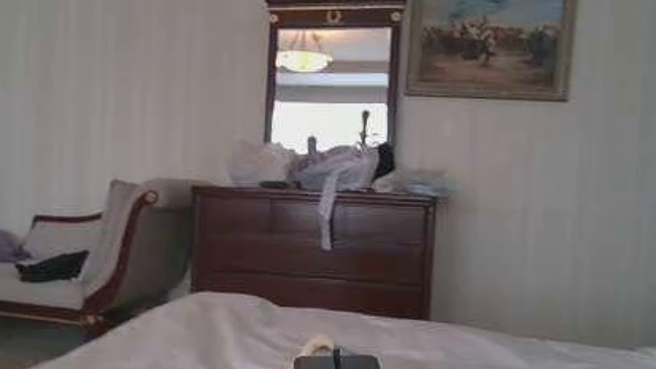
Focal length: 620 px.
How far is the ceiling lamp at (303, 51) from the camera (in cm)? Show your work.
True size ≈ 23.2 cm
Opposite edges: (278, 51), (321, 51)
Size in the image = 321 − 278 = 43 px
Distance = focal length × true size / size in the image = 620 × 23.2 / 43 = 334.5 cm
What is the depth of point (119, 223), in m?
2.87
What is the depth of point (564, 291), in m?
3.15
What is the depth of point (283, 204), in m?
2.94
